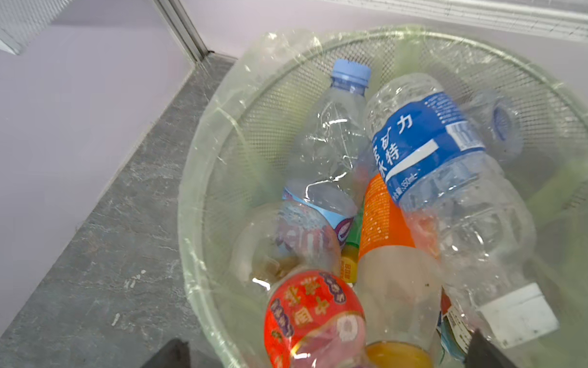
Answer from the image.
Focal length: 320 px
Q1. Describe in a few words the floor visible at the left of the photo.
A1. Grey, mottled floor

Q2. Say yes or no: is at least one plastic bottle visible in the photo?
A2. Yes, there is.

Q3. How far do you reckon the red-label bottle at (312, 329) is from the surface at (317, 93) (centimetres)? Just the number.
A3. 19.0

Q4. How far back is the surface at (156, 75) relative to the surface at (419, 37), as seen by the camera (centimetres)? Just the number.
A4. 45.6

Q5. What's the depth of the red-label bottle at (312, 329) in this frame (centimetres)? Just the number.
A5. 15.9

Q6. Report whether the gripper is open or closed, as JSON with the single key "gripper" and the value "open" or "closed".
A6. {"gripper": "open"}

